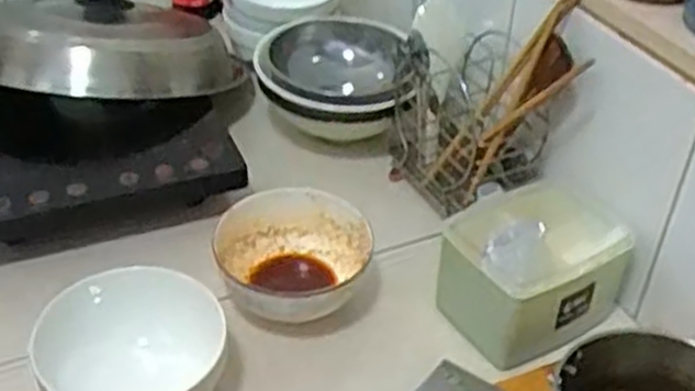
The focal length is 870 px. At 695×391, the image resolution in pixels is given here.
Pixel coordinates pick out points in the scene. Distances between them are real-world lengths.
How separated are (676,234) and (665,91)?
121mm

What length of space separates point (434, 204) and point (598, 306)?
205 mm

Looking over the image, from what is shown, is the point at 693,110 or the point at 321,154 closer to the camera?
the point at 693,110

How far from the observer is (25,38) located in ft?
2.957

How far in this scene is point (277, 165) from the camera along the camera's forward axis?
0.985m

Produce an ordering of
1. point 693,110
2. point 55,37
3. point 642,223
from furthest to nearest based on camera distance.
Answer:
point 55,37
point 642,223
point 693,110

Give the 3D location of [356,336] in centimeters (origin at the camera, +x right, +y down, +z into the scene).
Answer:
(0.8, 12.8, 78.4)

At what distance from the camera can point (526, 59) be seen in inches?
32.67

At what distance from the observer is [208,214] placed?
87.7 cm

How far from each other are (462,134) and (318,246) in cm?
18.5

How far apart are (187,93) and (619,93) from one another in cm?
44.2

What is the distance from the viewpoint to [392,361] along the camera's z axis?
768mm

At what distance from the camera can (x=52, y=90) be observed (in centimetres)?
90.4

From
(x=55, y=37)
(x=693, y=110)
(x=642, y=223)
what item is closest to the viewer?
(x=693, y=110)

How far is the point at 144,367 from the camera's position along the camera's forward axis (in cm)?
72.5

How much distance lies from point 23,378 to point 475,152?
462 millimetres

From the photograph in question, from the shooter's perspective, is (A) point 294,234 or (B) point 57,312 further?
(A) point 294,234

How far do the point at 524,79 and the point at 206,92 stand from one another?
0.349 m

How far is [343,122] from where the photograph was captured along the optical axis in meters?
0.933

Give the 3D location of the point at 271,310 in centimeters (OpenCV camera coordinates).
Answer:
(-6.3, 9.6, 71.9)

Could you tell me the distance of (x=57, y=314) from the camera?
2.336 ft

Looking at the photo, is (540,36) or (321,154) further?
(321,154)

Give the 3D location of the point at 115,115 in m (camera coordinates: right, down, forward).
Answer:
(-0.247, -0.085, 0.919)
